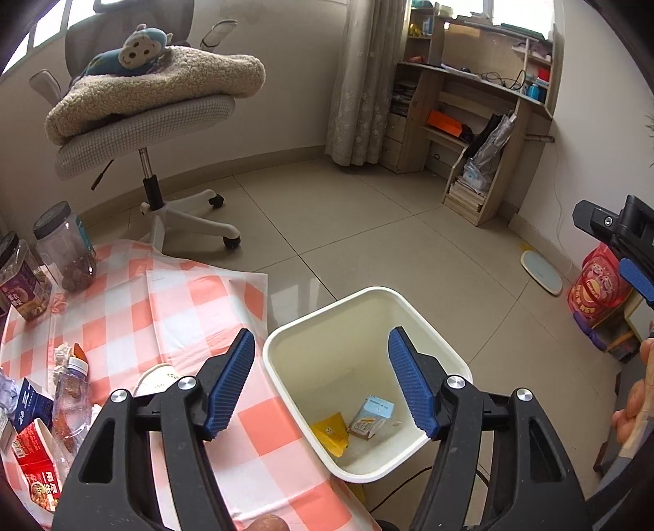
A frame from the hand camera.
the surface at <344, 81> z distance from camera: 1.000 m
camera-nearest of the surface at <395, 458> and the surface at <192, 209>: The surface at <395, 458>
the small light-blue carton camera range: 0.379 m
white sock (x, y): Not found
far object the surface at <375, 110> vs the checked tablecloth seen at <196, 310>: The surface at <375, 110>
